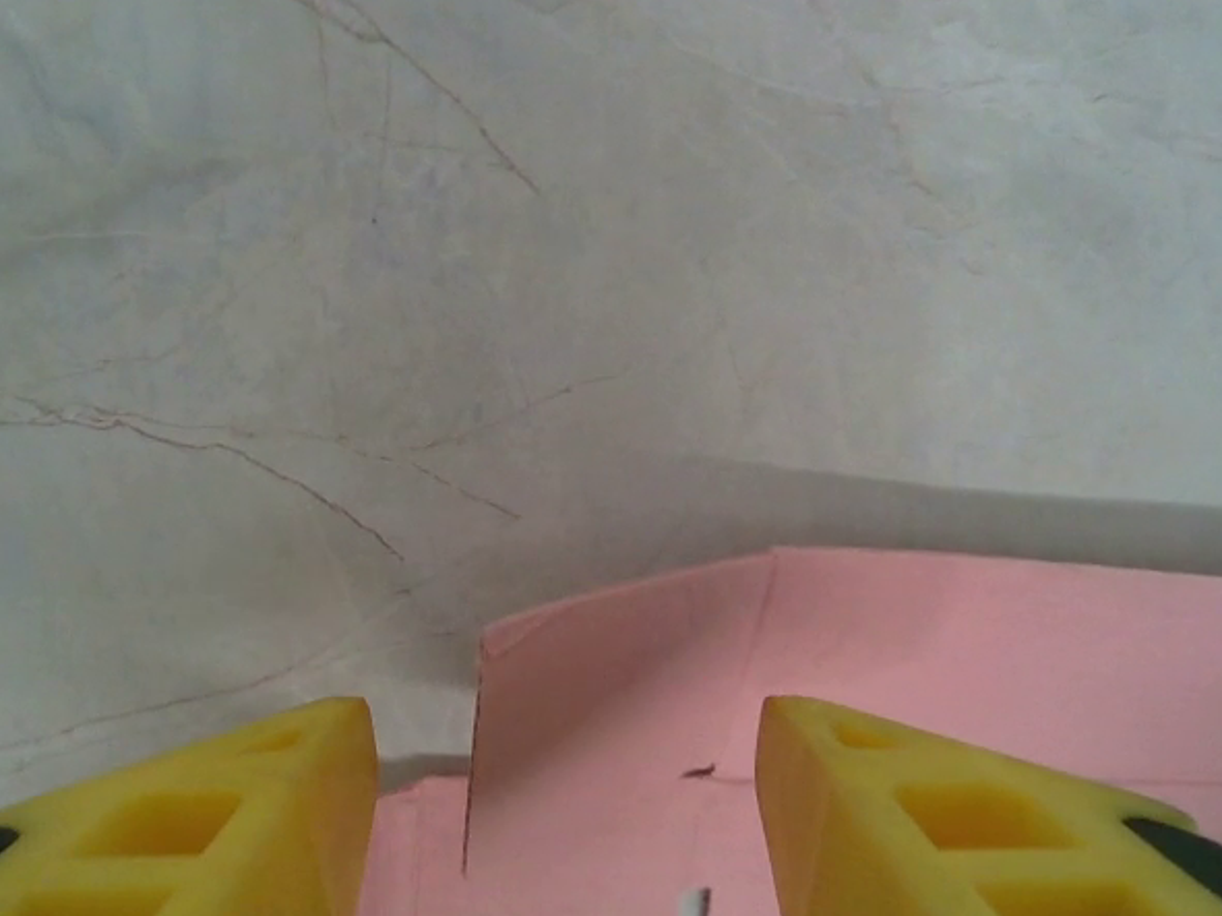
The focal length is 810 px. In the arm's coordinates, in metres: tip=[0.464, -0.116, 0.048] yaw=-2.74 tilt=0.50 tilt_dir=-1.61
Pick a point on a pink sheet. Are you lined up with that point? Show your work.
Pink sheet: pixel (1092, 670)
Spot straight below the gripper: (525, 677)
Offset right in the picture ≈ 0.096 m
Offset up in the picture ≈ -0.006 m
Picture right, in the arm's axes = (cos(yaw), sin(yaw)) = (cos(-2.74), sin(-2.74)) = (-0.920, -0.391)
Picture up, in the arm's axes = (-sin(yaw), cos(yaw)) = (0.391, -0.920)
Move = offset right * picture right + offset up * picture up = 0.096 * (-0.920, -0.391) + (-0.006) * (0.391, -0.920) = (-0.091, -0.032) m
New position = tip + move = (0.464, -0.116) + (-0.091, -0.032) = (0.373, -0.148) m
Distance to move = sqrt((-0.091)^2 + (-0.032)^2) = 0.096 m
Lined up (within 0.02 m)? 0.096 >= 0.02, so no
